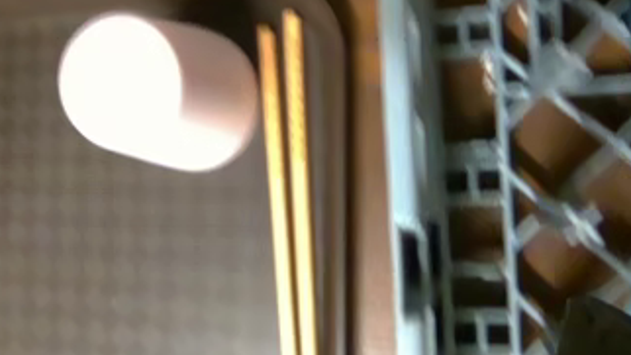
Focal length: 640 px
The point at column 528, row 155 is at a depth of 12 in.
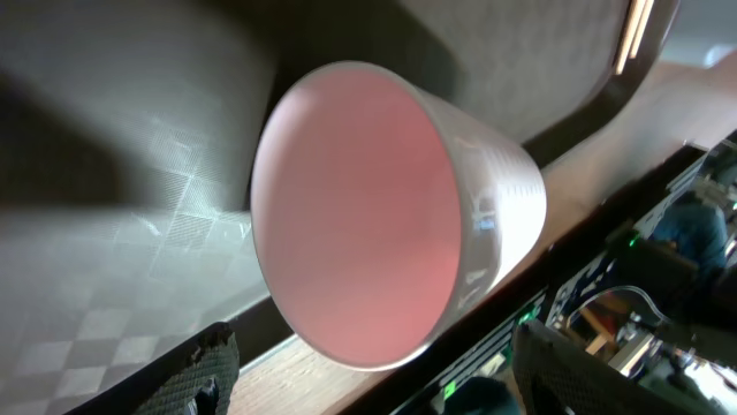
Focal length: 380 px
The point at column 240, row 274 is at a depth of 5 in.
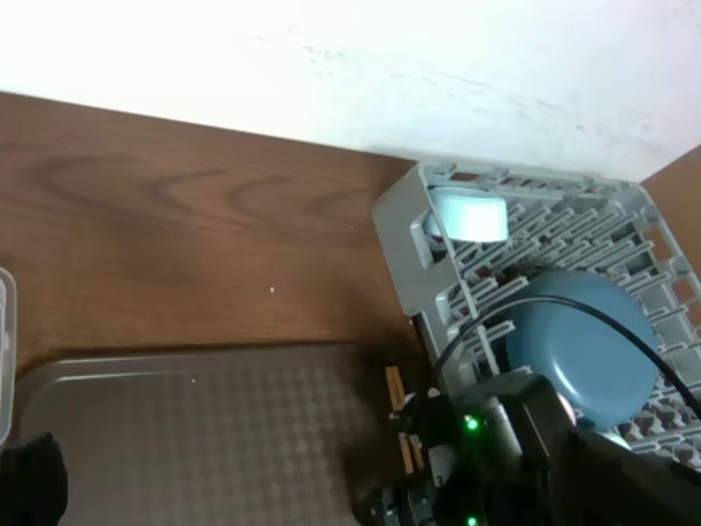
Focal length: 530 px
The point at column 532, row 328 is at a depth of 24 in.
